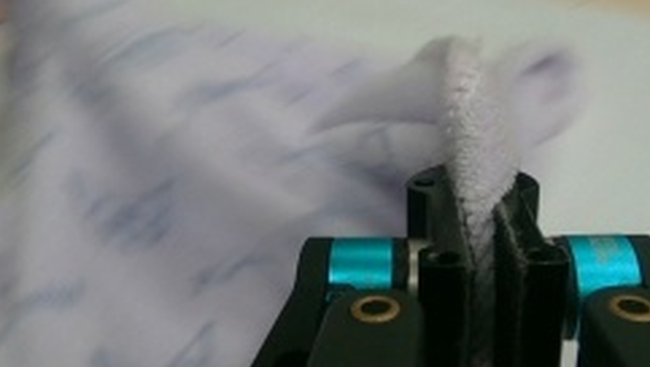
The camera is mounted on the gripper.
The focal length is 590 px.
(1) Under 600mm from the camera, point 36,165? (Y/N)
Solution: Y
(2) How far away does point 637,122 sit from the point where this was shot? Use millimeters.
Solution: Depth: 264mm.
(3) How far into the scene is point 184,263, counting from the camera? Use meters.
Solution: Roughly 0.247m from the viewpoint.
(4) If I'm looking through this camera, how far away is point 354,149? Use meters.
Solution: It's about 0.281m away.
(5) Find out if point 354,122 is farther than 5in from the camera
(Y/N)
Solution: Y
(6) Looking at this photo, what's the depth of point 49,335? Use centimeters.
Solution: Looks like 23.2cm.
